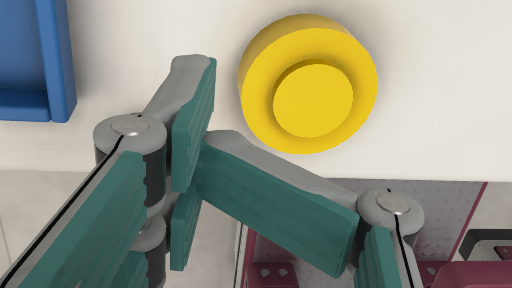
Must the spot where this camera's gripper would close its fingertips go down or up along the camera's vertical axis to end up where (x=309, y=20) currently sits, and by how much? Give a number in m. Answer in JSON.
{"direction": "up", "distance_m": 0.062}

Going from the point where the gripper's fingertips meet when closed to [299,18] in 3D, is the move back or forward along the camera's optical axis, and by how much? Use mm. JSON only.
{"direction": "forward", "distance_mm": 85}

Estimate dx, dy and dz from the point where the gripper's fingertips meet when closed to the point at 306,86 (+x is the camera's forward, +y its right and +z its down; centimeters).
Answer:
(7.8, 2.9, -3.0)

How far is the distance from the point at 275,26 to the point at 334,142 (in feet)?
0.23

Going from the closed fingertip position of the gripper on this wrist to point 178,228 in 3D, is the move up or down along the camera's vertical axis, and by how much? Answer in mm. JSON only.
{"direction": "down", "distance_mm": 19}

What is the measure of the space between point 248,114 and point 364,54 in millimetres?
64

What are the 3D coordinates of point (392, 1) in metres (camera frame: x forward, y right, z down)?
(0.227, 0.070, -0.074)

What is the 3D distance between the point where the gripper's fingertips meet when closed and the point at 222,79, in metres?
0.11

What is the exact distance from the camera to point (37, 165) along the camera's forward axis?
0.832 ft

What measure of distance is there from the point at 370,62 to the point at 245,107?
0.215 ft

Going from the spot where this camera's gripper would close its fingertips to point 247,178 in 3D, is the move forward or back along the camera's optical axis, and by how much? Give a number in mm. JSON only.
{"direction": "back", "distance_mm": 24}

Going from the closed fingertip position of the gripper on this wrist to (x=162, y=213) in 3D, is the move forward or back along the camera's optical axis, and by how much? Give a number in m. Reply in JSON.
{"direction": "back", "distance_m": 0.019}

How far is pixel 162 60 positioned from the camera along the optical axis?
0.23m

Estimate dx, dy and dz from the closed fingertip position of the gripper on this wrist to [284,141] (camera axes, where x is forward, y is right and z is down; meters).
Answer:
(0.102, 0.020, -0.003)

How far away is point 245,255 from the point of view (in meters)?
1.03

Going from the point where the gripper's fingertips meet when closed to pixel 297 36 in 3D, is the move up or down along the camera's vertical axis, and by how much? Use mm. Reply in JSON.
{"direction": "up", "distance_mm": 52}

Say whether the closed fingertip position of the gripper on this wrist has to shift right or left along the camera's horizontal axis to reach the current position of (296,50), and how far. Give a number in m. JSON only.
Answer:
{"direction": "right", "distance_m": 0.024}

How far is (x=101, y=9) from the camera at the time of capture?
0.21 metres

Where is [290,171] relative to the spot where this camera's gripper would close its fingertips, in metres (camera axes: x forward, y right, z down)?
(-0.026, 0.013, 0.005)

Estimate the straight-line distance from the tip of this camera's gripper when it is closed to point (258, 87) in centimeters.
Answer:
8.9
